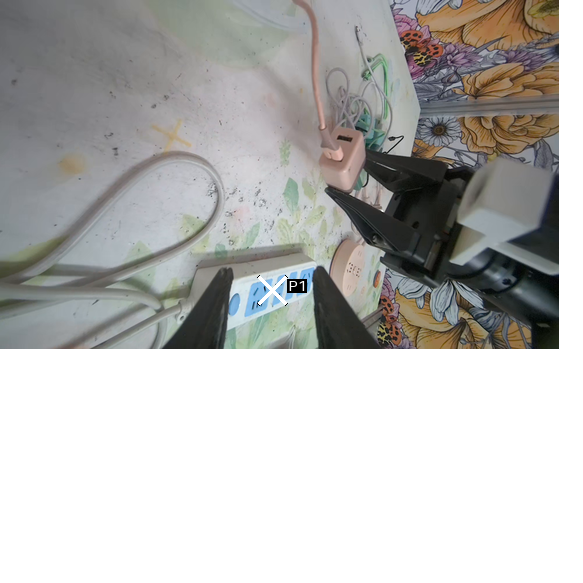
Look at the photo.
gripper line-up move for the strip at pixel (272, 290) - right: 2 mm / down: 141 mm
